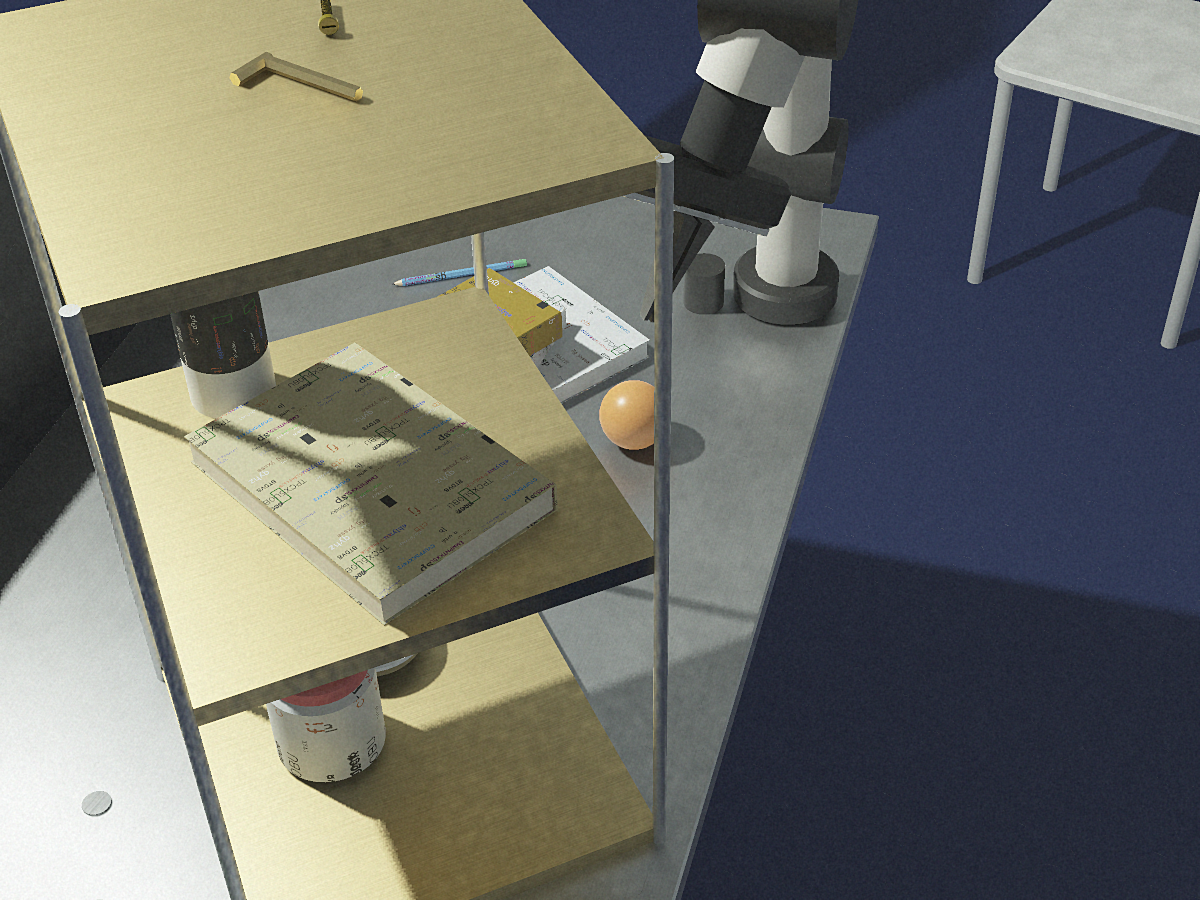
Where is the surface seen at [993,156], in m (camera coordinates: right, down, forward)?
(0.709, -0.529, 2.995)

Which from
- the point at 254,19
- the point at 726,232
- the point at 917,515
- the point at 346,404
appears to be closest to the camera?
the point at 254,19

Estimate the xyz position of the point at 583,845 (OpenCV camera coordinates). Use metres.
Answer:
(-0.012, 0.291, 1.222)

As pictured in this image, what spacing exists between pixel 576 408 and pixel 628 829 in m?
0.51

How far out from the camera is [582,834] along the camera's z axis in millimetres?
1229

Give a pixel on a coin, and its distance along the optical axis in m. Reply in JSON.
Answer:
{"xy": [96, 803], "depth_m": 1.276}

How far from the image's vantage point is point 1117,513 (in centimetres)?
270.3

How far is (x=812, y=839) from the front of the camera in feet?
7.36

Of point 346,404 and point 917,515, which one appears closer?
point 346,404

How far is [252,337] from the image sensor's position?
1.12m

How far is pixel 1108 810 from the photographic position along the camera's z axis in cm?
226.9

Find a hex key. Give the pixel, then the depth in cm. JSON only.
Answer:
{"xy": [295, 74], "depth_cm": 91.5}

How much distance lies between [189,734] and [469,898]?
12.32 inches

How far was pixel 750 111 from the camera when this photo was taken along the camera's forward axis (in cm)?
108.7

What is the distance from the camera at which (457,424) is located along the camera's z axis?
110.4 centimetres

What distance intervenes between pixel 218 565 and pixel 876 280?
91.41 inches

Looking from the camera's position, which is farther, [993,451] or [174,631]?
[993,451]

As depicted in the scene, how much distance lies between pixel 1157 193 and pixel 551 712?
250.7 centimetres

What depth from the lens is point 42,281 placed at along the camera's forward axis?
1.10 metres
